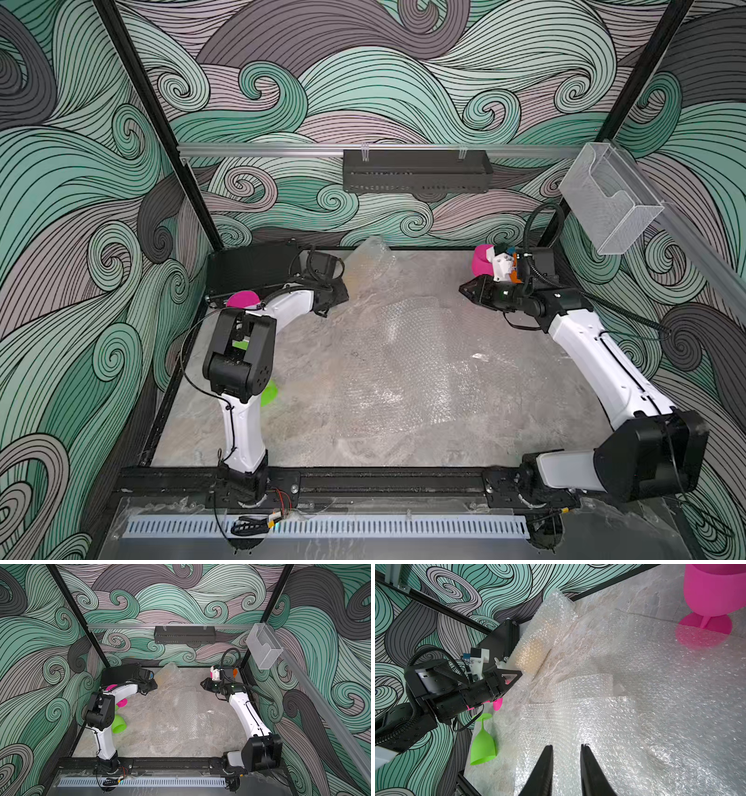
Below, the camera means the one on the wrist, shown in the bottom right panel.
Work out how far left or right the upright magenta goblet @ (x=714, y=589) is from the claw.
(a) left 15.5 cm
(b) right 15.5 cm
(b) right 15.5 cm
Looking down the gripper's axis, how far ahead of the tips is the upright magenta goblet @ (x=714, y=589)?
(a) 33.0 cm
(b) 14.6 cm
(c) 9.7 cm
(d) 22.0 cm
(c) 9.7 cm
